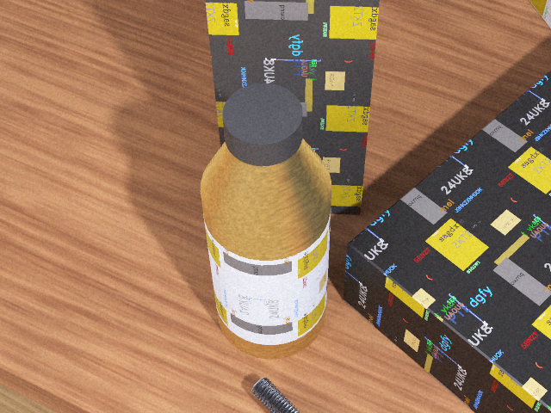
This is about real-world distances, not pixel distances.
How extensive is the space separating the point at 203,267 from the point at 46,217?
9.1 centimetres

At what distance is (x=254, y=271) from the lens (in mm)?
405

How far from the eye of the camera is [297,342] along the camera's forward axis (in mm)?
463

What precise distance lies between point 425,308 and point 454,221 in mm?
48

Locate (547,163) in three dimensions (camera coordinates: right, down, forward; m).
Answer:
(0.131, -0.021, 0.469)

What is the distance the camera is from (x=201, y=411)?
456 millimetres

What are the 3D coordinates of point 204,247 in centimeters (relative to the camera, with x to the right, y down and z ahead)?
(-3.7, 2.1, 50.8)

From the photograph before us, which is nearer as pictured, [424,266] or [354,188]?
[424,266]

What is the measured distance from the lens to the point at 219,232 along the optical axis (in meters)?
0.39

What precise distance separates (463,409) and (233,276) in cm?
12.9

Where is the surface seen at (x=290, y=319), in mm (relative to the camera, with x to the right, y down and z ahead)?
(7, 51, 442)

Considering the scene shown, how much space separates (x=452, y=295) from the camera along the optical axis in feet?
1.41

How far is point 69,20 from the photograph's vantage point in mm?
608

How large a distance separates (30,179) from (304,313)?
0.19 meters

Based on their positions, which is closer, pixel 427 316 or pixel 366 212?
pixel 427 316

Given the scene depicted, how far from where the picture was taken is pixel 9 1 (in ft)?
2.03

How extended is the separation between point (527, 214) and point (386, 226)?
0.07m

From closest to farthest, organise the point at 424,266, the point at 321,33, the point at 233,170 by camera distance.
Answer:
the point at 233,170, the point at 321,33, the point at 424,266

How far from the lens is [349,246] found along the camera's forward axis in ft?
1.46

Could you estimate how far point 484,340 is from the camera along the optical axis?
0.41m

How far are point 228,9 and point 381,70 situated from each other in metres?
0.19

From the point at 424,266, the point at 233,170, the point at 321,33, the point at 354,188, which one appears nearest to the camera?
the point at 233,170

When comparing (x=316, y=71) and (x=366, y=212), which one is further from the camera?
(x=366, y=212)
